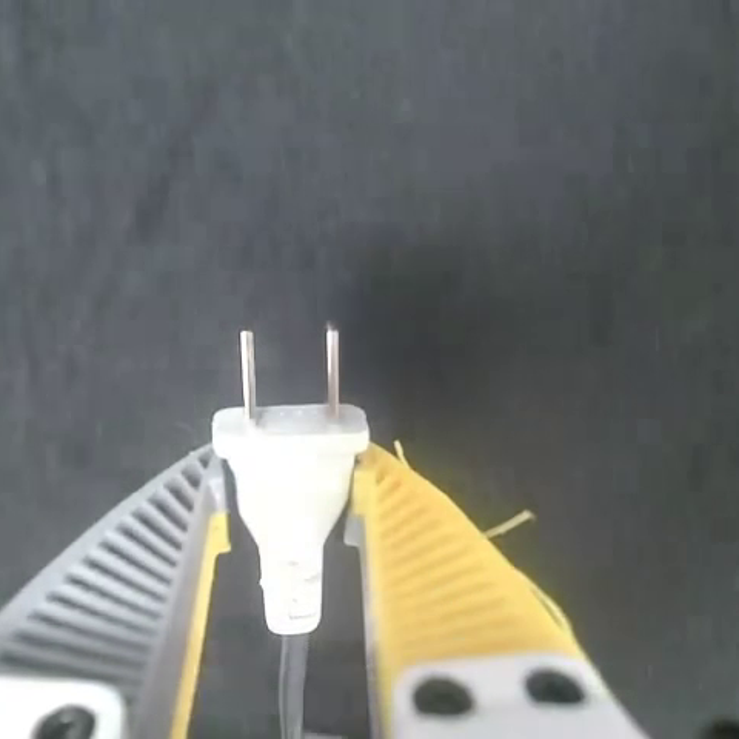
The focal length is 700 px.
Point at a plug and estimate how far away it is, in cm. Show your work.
Pixel: (288, 454)
Edge pixels: (237, 493), (355, 458)
Apparent size = √((355 - 237)² + (493 - 458)²) = 123 px
True size ≈ 2.1 cm
Depth = focal length · true size / apparent size = 700 · 2.1 / 123 = 12.0 cm
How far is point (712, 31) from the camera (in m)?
0.110
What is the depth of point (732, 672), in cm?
18.8
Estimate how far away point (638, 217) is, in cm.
12.5
